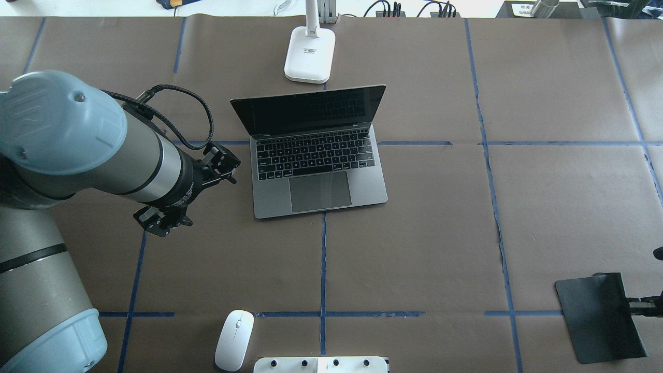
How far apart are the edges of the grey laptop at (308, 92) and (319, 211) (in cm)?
30.6
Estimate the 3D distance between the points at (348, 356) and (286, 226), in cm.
30.1
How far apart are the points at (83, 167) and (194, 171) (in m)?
0.156
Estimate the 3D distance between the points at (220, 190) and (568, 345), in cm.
81.8
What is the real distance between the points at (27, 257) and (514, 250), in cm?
83.4
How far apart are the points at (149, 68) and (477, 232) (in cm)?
93.6
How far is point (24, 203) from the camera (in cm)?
29.3
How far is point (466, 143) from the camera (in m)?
0.900
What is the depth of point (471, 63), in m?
0.984
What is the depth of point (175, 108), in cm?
93.0
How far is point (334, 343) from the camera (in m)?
0.738
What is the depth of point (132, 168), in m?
0.323
